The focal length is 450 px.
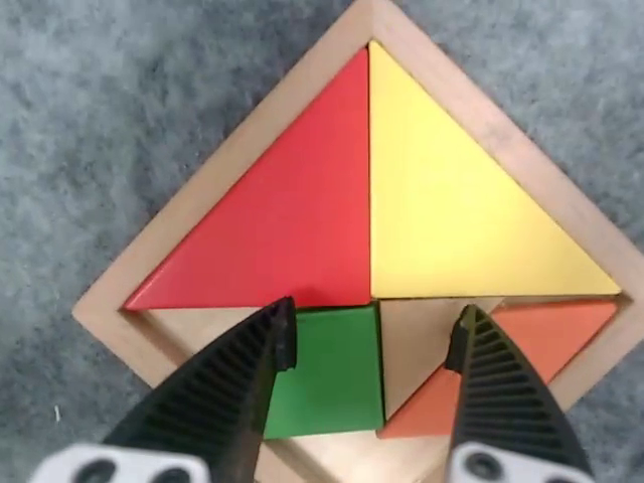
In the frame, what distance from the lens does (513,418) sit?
85 millimetres

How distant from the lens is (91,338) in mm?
139

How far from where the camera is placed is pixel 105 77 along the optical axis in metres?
0.132

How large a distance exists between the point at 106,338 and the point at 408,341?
0.086 m

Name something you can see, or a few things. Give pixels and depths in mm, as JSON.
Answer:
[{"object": "orange triangle", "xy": [553, 322], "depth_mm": 127}, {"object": "yellow triangle", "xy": [453, 211], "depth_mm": 126}, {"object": "tray", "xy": [222, 176], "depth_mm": 126}, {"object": "red triangle", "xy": [283, 222], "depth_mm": 127}, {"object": "green square", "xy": [327, 367], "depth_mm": 129}]

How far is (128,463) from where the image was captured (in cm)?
7.1

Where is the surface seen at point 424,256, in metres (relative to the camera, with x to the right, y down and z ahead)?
(0.026, 0.004, 0.127)

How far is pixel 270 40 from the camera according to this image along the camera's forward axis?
0.130m

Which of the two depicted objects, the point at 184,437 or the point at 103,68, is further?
the point at 103,68

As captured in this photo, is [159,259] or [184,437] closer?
[184,437]

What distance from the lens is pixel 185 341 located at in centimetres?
13.6

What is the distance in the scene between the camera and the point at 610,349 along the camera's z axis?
128mm

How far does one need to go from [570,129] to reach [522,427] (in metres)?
0.089

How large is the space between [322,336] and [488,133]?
0.072 meters

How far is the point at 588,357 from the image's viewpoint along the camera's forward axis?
12.8 cm

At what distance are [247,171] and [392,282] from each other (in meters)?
0.051

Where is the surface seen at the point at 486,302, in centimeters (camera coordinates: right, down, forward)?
(4.4, 1.7, 12.8)
